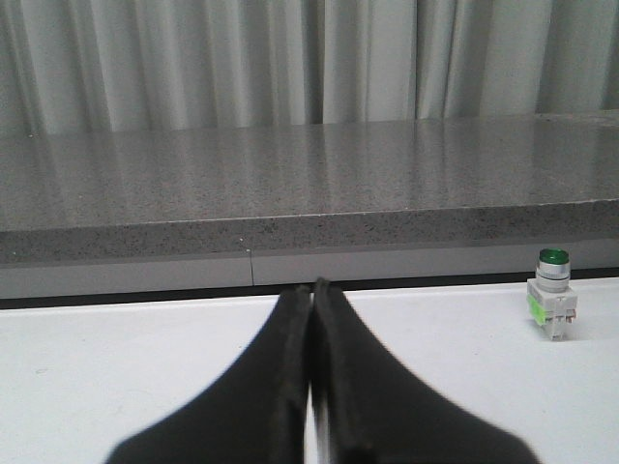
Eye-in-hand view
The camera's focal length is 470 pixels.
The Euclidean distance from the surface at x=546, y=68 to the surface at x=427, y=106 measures 29.5 centimeters.
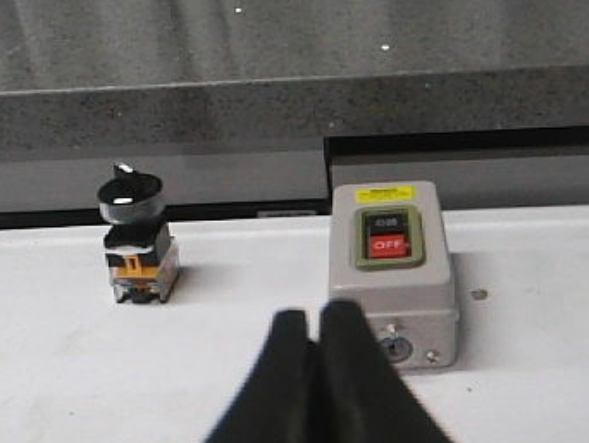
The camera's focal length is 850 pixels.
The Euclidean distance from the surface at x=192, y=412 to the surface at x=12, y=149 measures 22.5 centimeters.
